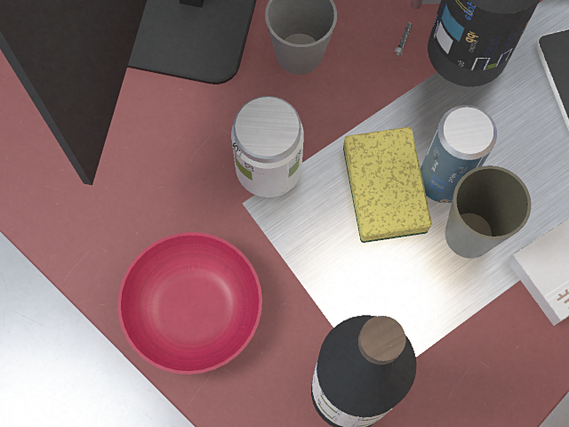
(1) hey which is further back, the bottle near x=363, y=371 or the sponge near x=386, y=184
A) the bottle
B) the sponge
Solution: B
(2) Camera distance of the bowl near x=189, y=302?
A) 155.1 centimeters
B) 262.3 centimeters
C) 91.7 centimeters
Solution: C
(3) Please report the distance between the lens and the jar near x=268, y=146.
A) 85.1 centimeters
B) 25.1 centimeters
C) 46.2 centimeters
Solution: A
(4) Tell me the distance from the viewpoint to the surface at x=11, y=354.
A) 153.5 centimeters
B) 108.6 centimeters
Solution: A
(5) camera distance: the surface at x=25, y=304 less than the surface at x=218, y=287?
A) Yes
B) No
Solution: B
(6) Say the depth of the surface at x=238, y=237.
A) 46.2 centimeters
B) 94.1 centimeters
C) 22.7 centimeters
Solution: B
